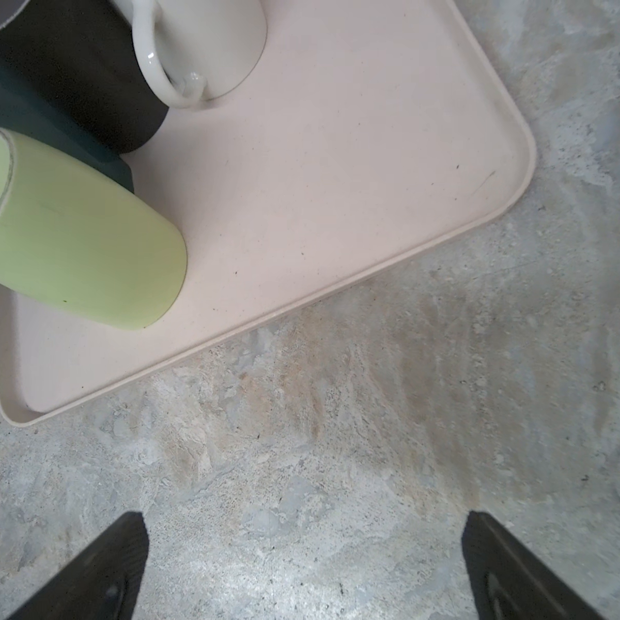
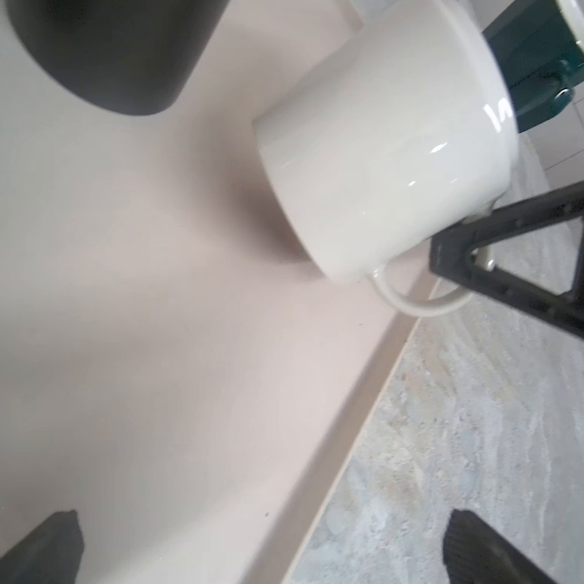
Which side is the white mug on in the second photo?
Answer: right
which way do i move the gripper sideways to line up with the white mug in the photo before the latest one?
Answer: left
